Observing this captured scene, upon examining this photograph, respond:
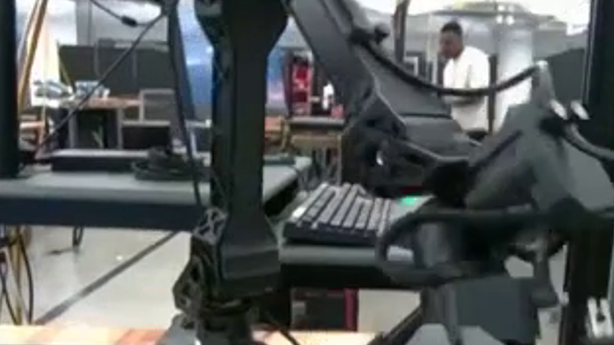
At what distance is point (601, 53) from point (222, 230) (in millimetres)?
377

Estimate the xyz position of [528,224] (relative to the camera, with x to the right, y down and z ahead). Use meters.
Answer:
(0.126, 0.029, 0.348)

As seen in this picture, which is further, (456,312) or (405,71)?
(405,71)

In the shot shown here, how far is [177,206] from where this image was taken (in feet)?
3.15

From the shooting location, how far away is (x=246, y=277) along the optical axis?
0.61 m

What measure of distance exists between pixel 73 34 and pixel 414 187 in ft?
17.81

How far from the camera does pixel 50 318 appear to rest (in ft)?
10.19

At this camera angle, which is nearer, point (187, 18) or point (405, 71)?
point (405, 71)

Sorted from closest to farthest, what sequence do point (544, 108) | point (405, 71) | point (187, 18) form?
point (544, 108), point (405, 71), point (187, 18)

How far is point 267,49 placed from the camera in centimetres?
58.4

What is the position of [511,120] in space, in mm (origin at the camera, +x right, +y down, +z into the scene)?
(116, -30, 355)

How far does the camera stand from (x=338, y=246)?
952mm

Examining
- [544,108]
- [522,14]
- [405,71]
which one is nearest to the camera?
[544,108]

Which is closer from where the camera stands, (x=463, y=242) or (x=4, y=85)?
(x=463, y=242)

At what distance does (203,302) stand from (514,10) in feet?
16.11

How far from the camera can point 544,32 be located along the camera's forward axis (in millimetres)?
4990

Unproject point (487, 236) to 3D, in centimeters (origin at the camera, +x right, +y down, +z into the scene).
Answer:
(10.7, 3.8, 36.7)

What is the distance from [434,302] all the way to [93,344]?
48.9 centimetres

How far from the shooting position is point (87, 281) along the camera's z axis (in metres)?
3.65

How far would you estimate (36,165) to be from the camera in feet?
3.79

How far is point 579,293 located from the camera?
0.58 meters

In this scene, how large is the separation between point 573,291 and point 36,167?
35.81 inches

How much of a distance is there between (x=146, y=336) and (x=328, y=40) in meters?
0.45
